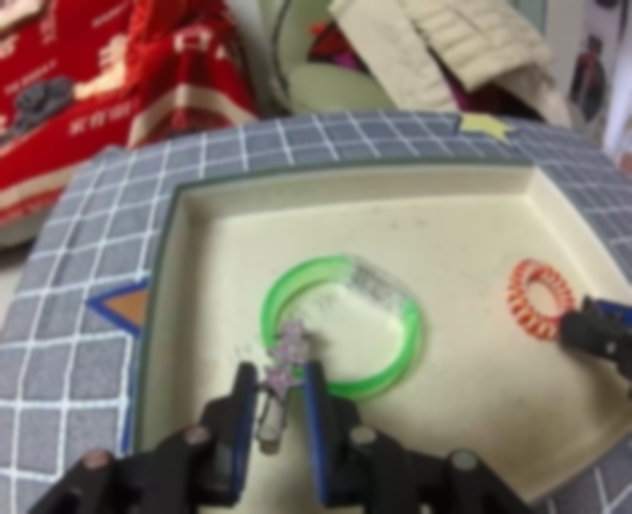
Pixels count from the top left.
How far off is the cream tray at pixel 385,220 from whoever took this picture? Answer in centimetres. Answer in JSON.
{"estimate_cm": 22.2}
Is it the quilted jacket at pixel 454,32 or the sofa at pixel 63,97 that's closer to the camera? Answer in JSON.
{"estimate": "quilted jacket"}
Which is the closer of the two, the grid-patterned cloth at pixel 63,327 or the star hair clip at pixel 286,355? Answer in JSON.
{"estimate": "star hair clip"}
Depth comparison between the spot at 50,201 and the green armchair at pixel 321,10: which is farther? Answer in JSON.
{"estimate": "green armchair at pixel 321,10"}
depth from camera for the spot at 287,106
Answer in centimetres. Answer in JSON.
{"estimate_cm": 68.8}
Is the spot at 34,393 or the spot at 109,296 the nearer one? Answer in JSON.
{"estimate": "spot at 34,393"}
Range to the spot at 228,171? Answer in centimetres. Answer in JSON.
{"estimate_cm": 27.5}
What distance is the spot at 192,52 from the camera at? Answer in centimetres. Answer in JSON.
{"estimate_cm": 62.4}
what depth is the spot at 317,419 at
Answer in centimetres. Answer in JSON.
{"estimate_cm": 8.2}
